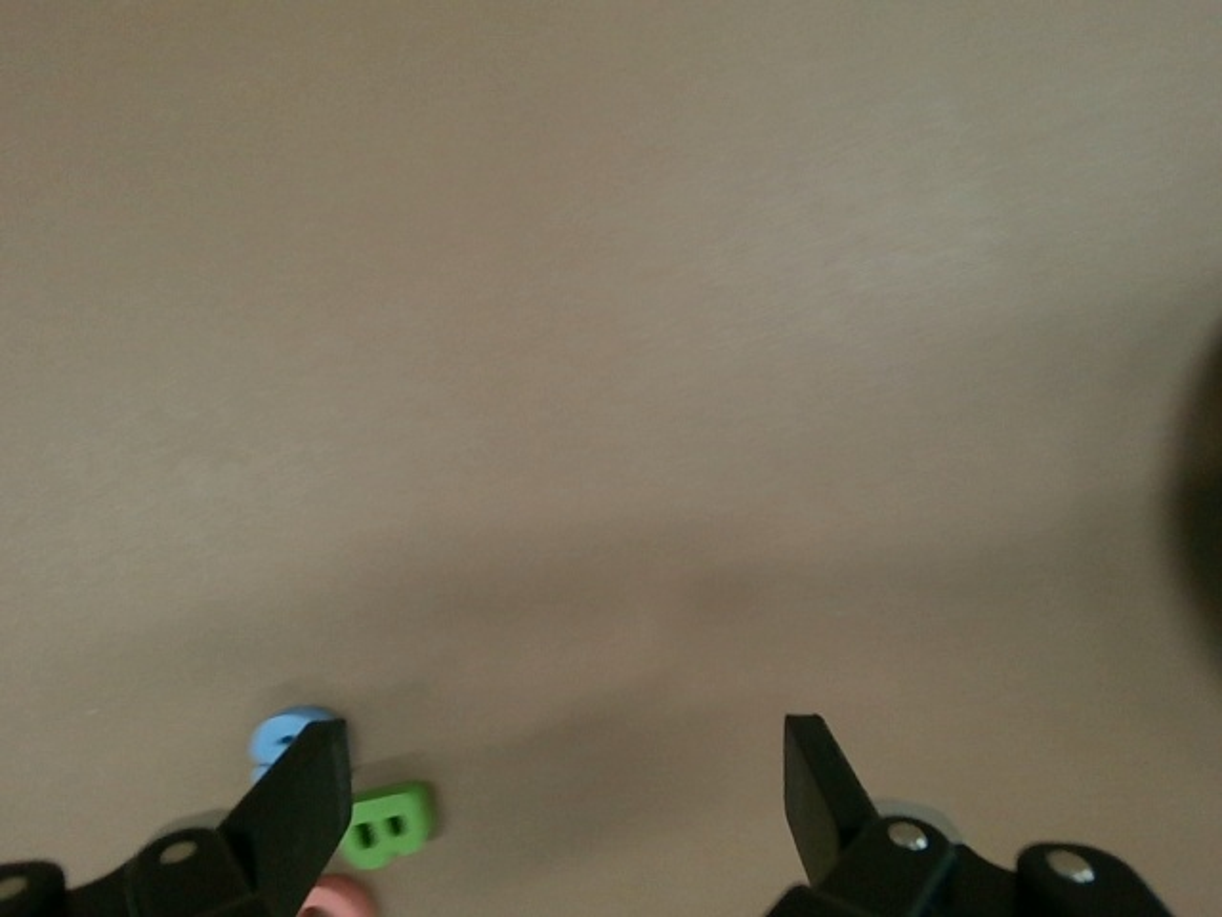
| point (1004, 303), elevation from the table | 0.0 centimetres |
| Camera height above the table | 25.1 centimetres |
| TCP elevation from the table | 9.2 centimetres |
